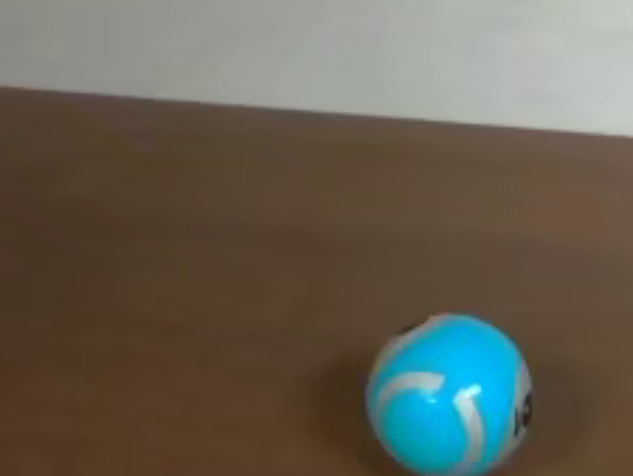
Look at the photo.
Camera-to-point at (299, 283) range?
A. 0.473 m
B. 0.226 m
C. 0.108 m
A
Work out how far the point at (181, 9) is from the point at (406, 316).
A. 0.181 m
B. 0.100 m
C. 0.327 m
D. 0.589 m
C
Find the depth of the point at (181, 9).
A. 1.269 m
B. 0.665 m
B
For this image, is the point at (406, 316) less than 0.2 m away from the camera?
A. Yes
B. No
B
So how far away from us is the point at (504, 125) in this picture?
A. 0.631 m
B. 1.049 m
A
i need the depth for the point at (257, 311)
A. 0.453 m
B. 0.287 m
A
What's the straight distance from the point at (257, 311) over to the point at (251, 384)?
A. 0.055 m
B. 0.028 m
A
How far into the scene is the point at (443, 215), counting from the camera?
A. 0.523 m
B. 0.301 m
A
